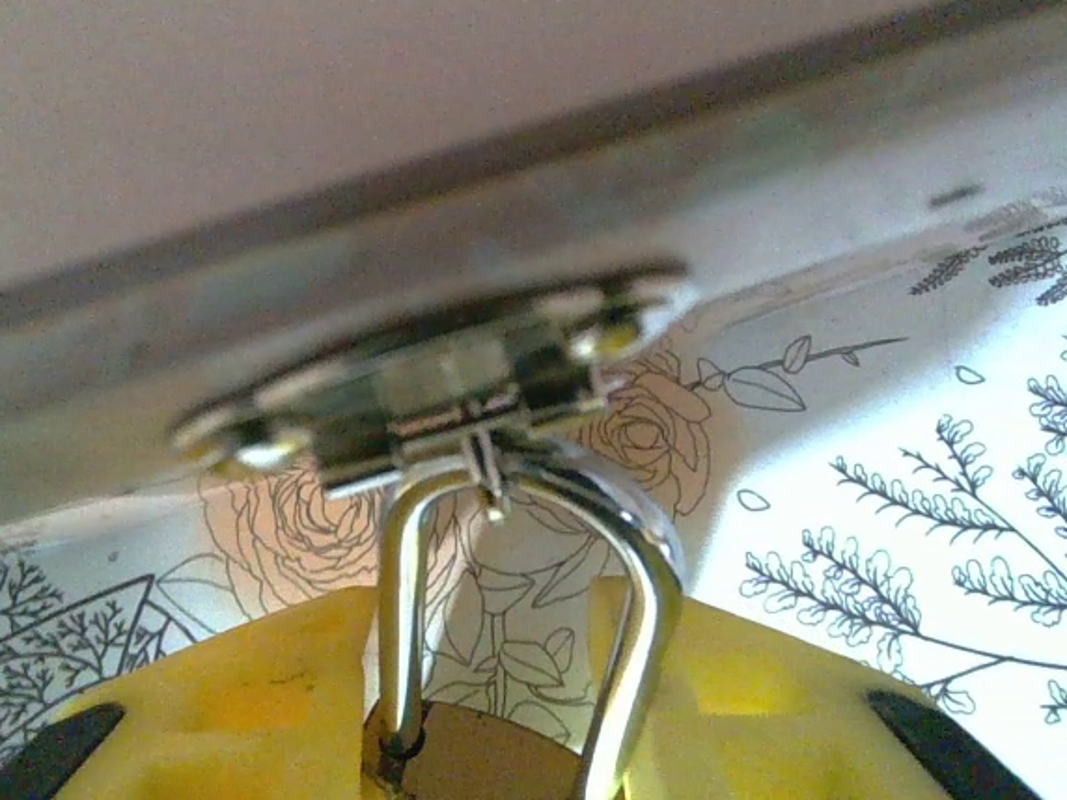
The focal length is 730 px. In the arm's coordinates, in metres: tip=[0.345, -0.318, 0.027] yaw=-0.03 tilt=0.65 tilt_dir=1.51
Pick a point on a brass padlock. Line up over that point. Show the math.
Brass padlock: at (476, 754)
Where the gripper would land: (492, 609)
Gap right in the image ≈ -0.002 m
Gap up in the image ≈ -0.017 m
Image right, in the arm's axes = (cos(yaw), sin(yaw)) = (cos(-0.03), sin(-0.03)) = (1.000, -0.030)
Image up, in the arm's axes = (-sin(yaw), cos(yaw)) = (0.030, 1.000)
Move = gap right * image right + gap up * image up = -0.002 * (1.000, -0.030) + (-0.017) * (0.030, 1.000) = (-0.003, -0.017) m
New position = tip + move = (0.345, -0.318) + (-0.003, -0.017) = (0.342, -0.335) m
Length of the move = sqrt((-0.003)^2 + (-0.017)^2) = 0.017 m
Lined up already (within 0.02 m)? 0.017 < 0.02, so yes
